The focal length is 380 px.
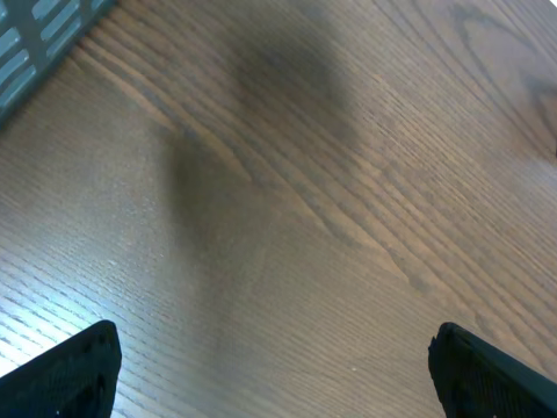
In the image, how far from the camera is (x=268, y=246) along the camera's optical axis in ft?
0.937

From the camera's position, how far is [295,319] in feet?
0.947

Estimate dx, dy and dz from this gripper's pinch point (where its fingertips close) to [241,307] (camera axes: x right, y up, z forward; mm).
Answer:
(-24, -38, 181)

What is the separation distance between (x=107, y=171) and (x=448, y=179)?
28.8cm

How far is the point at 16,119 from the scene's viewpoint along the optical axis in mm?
235

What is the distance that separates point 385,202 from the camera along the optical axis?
323 mm

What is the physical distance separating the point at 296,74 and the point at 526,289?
30.4 cm

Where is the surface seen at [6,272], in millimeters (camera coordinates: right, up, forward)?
(-168, -39, 228)

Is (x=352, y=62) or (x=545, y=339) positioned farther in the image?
(x=545, y=339)

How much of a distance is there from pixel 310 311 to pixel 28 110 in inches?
9.47

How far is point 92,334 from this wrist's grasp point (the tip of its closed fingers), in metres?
0.041

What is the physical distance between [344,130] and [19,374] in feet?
0.934

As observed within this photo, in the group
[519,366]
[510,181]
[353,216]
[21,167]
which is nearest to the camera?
[519,366]

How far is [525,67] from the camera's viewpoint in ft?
1.277

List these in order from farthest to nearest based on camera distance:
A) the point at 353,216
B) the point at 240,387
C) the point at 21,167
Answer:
the point at 353,216
the point at 240,387
the point at 21,167

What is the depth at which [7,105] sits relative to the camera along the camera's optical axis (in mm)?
196

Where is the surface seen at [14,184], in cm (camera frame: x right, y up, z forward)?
(-16.6, 1.6, 23.3)

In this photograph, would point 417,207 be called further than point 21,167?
Yes

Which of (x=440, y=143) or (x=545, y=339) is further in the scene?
(x=545, y=339)

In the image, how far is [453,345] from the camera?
0.085m

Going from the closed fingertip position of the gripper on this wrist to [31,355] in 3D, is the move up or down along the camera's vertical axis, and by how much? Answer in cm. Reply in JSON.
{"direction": "down", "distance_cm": 5.7}

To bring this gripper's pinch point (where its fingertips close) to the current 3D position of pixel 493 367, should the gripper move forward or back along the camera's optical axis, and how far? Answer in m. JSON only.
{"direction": "back", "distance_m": 0.025}

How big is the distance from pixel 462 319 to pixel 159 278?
26.8cm

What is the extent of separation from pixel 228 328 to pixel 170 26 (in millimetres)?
223

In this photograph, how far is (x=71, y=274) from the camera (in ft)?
0.787

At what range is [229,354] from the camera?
0.270 meters

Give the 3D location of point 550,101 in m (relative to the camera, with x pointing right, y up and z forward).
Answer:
(0.288, 0.114, 0.399)
